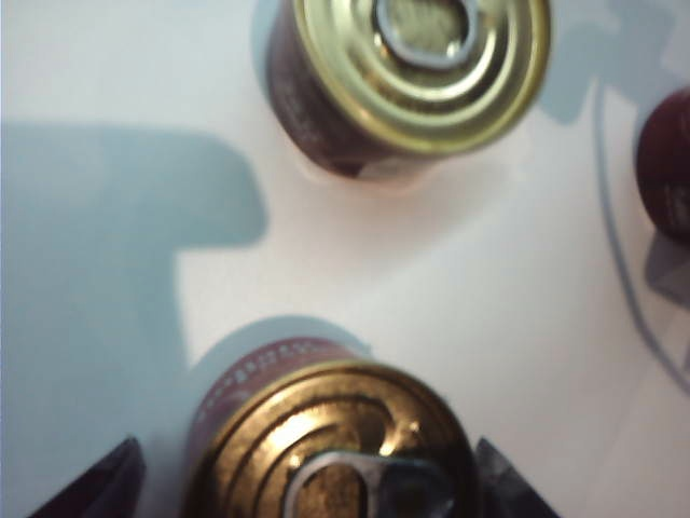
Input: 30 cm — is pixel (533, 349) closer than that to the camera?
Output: Yes
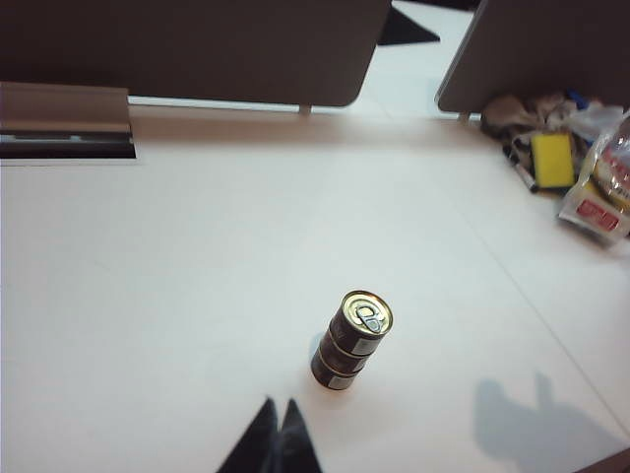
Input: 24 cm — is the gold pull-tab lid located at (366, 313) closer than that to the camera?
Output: No
